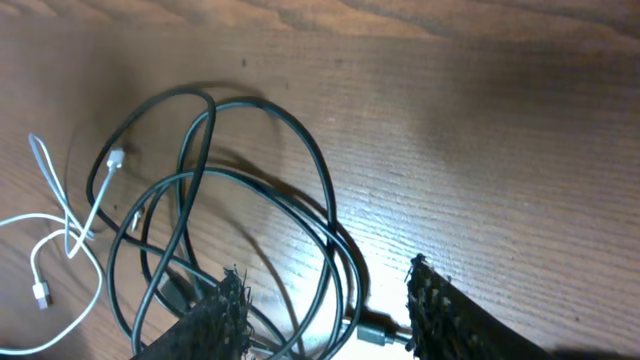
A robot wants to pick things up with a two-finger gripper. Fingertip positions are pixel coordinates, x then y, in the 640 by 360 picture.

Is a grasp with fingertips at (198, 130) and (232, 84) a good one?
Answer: Yes

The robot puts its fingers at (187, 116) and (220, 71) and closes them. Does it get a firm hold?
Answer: No

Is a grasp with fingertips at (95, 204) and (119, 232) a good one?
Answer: Yes

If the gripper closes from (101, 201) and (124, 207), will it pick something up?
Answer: Yes

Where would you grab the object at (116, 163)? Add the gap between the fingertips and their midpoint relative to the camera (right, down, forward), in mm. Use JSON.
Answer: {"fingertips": [[101, 207], [114, 227]], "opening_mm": 23, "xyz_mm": [-185, 35, 284]}

